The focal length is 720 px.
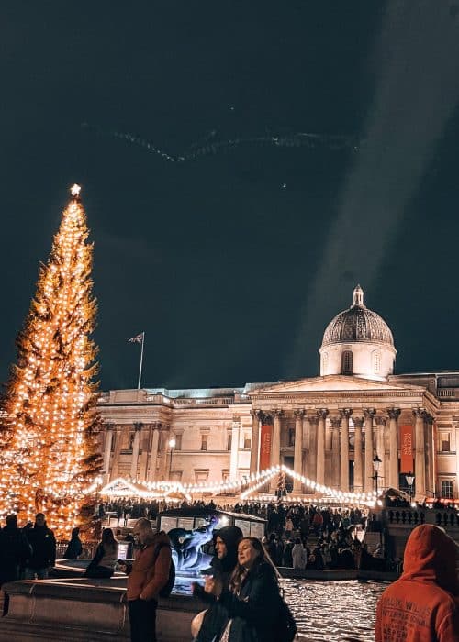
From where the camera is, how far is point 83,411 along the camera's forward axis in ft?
77.2

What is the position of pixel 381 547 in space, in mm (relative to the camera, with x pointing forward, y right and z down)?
(28062, 5958, 8910)

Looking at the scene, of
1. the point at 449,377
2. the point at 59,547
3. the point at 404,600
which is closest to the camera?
the point at 404,600

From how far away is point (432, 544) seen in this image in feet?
13.7

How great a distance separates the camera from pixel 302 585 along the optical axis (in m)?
19.4

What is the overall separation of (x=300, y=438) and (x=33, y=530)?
50.5 meters

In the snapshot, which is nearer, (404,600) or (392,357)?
(404,600)

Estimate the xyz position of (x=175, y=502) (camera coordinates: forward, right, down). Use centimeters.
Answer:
(4869, -365, 1234)

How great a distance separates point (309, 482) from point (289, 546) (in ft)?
106

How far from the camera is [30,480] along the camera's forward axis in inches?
867

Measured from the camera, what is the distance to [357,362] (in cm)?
7019

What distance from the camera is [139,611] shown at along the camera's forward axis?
305 inches

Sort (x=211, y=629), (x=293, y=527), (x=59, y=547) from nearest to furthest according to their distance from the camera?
(x=211, y=629)
(x=59, y=547)
(x=293, y=527)

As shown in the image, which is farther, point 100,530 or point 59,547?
point 100,530

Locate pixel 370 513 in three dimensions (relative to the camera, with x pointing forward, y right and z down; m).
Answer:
(36.06, 7.10, 9.69)

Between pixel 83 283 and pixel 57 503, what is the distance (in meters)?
7.41

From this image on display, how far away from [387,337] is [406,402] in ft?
43.6

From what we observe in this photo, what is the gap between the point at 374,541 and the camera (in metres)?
28.7

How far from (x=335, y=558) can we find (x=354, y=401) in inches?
1514

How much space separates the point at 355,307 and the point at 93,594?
66.0 m

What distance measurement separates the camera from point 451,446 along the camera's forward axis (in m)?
64.9

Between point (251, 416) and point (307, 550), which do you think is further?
point (251, 416)

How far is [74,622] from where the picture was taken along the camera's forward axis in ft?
33.3
